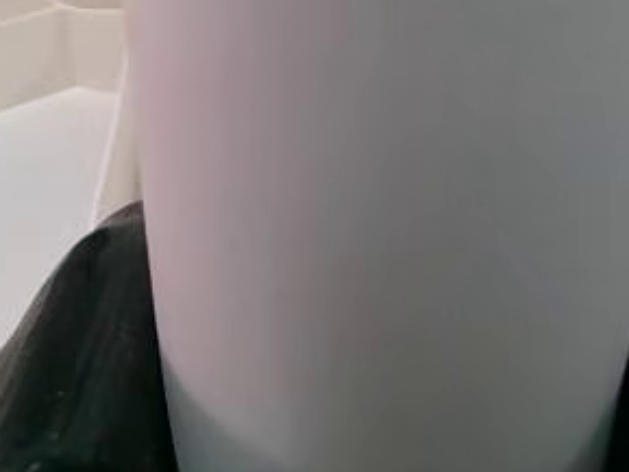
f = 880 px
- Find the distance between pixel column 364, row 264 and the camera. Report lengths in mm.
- approximately 54 mm
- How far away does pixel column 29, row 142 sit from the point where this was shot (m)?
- approximately 0.287 m
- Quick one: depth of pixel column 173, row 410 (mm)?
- approximately 66 mm
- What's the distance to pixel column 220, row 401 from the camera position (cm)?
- approximately 6.1 cm
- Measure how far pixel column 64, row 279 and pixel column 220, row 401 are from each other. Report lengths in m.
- approximately 0.018 m
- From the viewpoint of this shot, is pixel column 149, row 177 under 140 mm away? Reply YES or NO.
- YES
